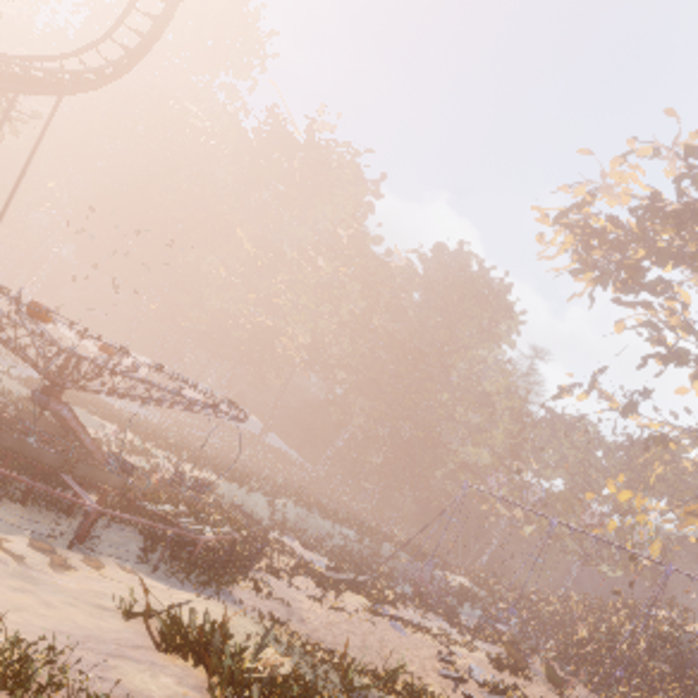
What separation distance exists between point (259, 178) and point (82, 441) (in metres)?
64.0

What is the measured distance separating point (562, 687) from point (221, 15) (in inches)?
2968

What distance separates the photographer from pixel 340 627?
18679 millimetres

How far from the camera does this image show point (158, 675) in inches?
410

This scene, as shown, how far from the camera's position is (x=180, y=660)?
448 inches

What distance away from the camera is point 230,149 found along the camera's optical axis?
85.1 meters

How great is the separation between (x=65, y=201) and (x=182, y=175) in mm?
14200

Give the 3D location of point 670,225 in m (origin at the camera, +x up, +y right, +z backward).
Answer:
(5.14, 14.16, -33.74)

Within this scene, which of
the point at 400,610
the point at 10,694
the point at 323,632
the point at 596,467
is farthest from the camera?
the point at 596,467

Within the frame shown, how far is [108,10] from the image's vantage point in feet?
288

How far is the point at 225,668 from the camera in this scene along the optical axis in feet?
34.4

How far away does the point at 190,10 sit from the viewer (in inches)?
3174

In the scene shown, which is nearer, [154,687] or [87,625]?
[154,687]

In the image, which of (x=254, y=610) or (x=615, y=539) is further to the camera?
(x=615, y=539)

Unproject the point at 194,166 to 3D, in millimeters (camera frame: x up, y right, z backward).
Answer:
(17238, -14859, -82643)

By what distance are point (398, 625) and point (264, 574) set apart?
576 centimetres

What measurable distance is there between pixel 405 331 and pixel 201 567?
6307 cm

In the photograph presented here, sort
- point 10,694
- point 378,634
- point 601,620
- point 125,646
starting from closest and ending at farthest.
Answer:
point 10,694
point 125,646
point 378,634
point 601,620

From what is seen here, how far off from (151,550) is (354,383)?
59.2 meters

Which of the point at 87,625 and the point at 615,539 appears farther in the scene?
the point at 615,539

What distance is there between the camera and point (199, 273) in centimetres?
7675

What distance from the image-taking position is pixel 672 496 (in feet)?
202

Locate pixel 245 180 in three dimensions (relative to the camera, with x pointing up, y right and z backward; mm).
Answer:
(16247, -10109, -83873)
